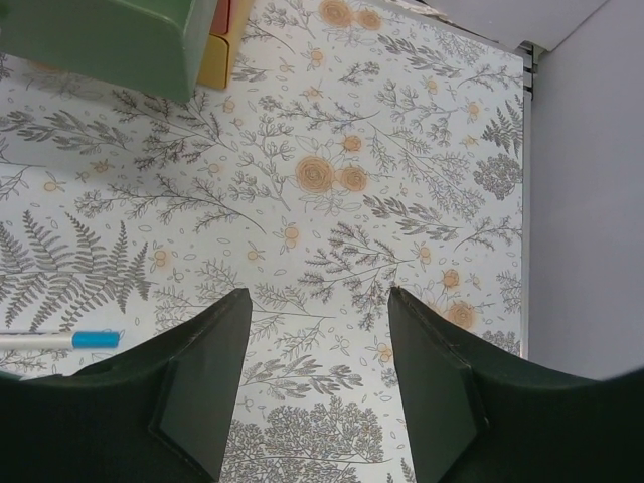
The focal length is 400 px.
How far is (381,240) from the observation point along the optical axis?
39.5 centimetres

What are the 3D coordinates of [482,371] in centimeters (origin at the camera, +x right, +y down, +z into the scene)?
(2.9, 2.3, 7.2)

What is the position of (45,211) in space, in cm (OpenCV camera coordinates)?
(-22.8, -2.8, 32.2)

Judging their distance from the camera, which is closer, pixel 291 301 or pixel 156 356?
pixel 156 356

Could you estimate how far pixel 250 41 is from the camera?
0.409 meters

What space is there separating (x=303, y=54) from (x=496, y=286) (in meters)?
0.322

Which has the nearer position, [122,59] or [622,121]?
[122,59]

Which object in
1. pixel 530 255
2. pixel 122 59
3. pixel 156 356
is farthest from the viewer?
pixel 530 255

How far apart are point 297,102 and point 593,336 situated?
1.225ft

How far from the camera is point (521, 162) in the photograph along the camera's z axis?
1.529 ft

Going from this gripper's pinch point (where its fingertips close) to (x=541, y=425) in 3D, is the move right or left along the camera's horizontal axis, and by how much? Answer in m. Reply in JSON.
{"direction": "right", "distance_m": 0.029}

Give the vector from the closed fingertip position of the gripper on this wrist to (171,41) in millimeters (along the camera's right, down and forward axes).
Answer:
(-65, -109, 23)

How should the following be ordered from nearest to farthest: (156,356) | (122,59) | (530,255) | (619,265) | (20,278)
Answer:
(156,356) → (122,59) → (20,278) → (619,265) → (530,255)

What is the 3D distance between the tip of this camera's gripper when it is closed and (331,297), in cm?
22.1

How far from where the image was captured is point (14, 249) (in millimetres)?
310

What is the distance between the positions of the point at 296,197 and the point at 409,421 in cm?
28.8

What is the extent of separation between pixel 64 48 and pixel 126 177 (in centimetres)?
16.7

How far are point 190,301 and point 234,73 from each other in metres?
0.230

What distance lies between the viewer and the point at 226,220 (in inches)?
14.15

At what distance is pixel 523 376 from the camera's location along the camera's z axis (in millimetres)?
68

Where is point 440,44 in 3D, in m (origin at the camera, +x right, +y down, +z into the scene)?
(0.143, -0.244, 0.476)

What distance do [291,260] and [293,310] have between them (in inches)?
1.82

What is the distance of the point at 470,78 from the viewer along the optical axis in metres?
0.476

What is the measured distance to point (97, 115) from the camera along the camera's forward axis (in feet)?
1.152

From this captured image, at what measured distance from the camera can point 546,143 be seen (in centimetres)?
49.5

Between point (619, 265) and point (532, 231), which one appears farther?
point (532, 231)

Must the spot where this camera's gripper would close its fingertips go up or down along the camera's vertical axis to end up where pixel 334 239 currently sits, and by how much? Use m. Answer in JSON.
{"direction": "up", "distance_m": 0.025}
